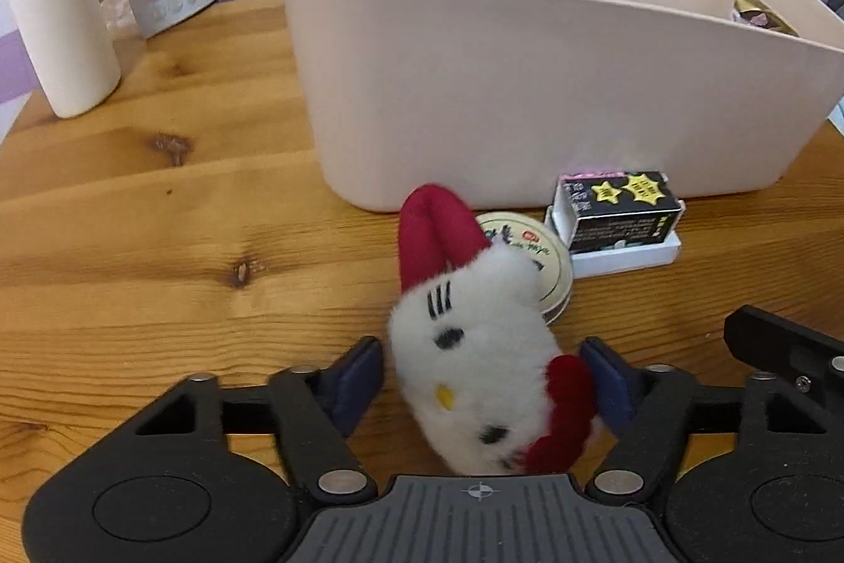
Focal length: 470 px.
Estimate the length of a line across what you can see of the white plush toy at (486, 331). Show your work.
Actual size ≈ 4.4 cm
Endpoints: (396, 376), (540, 305)
Size in pixels = √((540 − 396)² + (376 − 305)²) = 161 px
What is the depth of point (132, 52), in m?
0.283
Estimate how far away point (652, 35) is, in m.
0.133
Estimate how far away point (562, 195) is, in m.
0.189
